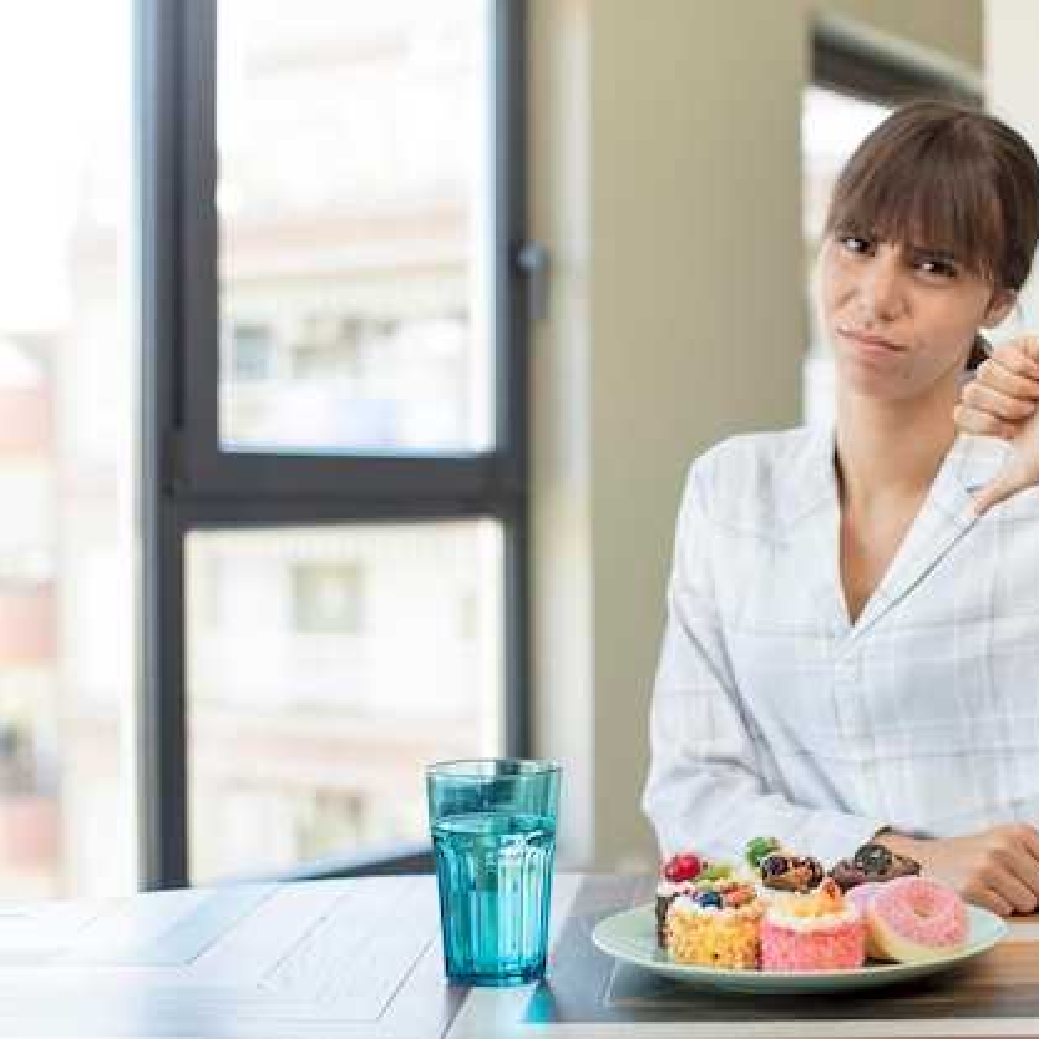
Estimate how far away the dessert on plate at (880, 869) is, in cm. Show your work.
Edges: (830, 878), (912, 858)
True span ≈ 5.5 cm
Span in the image = √((912 − 830)² + (878 − 858)²) = 84 px
Focal length ≈ 2100 px
Depth = focal length × true span ÷ span in the image = 2100 × 5.5 ÷ 84 = 137.5 cm
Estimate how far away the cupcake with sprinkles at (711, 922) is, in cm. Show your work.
Edges: (664, 926), (759, 926)
True span ≈ 5.7 cm
Span in the image = 759 − 664 = 95 px
Depth = focal length × true span ÷ span in the image = 2100 × 5.7 ÷ 95 = 126.0 cm
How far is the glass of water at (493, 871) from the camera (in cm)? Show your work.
Edges: (493, 758), (493, 985)
True span ≈ 13.8 cm
Span in the image = 985 − 758 = 227 px
Depth = focal length × true span ÷ span in the image = 2100 × 13.8 ÷ 227 = 127.7 cm
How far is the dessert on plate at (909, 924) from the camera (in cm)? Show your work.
Edges: (861, 914), (968, 914)
True span ≈ 6.4 cm
Span in the image = 968 − 861 = 107 px
Depth = focal length × true span ÷ span in the image = 2100 × 6.4 ÷ 107 = 125.6 cm
